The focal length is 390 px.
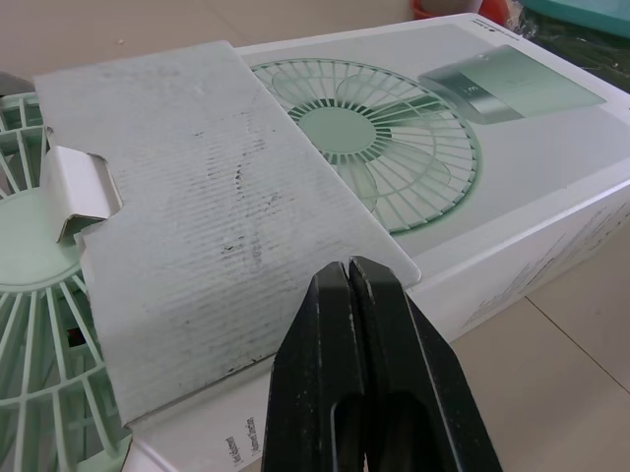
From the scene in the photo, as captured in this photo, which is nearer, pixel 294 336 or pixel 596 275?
pixel 294 336

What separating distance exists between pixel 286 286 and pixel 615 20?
1.135ft

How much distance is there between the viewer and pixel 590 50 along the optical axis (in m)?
0.307

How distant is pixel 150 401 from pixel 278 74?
0.141 meters

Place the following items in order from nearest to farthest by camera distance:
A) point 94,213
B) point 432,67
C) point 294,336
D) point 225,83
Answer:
point 294,336
point 94,213
point 225,83
point 432,67

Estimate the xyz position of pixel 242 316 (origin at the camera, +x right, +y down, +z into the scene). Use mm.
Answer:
(-18, 20, 93)

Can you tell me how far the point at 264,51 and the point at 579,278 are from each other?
20.8 centimetres

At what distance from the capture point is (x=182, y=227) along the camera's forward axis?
0.108m

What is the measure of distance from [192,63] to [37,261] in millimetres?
104

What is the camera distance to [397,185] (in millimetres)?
131

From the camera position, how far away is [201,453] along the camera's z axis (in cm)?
9.8

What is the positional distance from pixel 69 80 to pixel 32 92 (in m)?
0.014

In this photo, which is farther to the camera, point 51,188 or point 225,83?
point 225,83

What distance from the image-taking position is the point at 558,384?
172 millimetres

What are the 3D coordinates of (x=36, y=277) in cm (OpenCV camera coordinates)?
(-7.7, 1.2, 10.5)

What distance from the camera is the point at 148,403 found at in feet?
0.259

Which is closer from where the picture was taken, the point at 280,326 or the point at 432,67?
the point at 280,326

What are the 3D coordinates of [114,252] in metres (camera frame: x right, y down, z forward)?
(-0.053, 0.005, 0.101)

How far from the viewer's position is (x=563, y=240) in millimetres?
154

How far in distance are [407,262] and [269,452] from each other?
6.4 cm

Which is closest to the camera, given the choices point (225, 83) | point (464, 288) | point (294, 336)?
point (294, 336)

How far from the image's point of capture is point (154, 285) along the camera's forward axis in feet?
0.313

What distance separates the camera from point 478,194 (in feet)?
0.434
